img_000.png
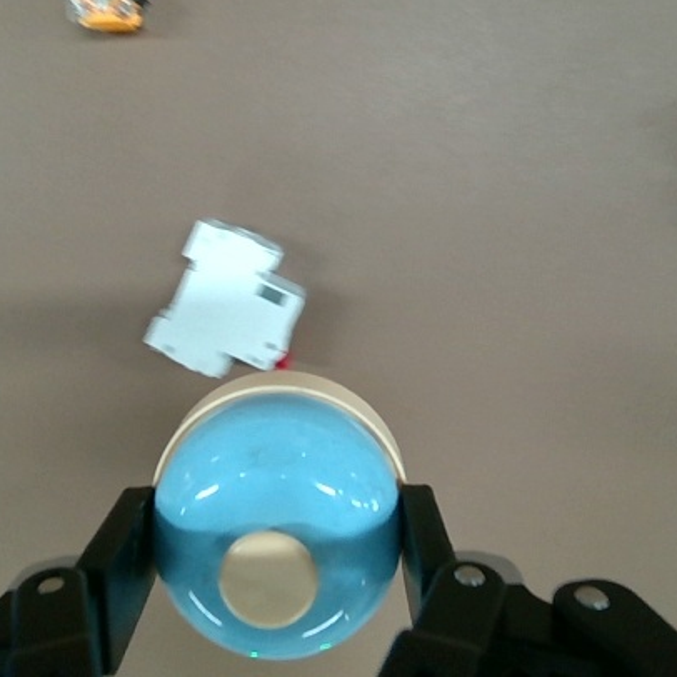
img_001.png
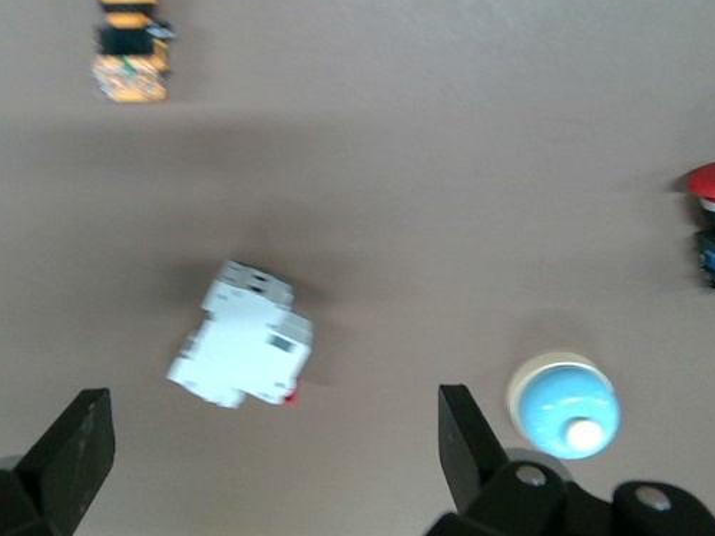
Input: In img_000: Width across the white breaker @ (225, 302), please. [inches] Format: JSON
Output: {"result_in": 2.5}
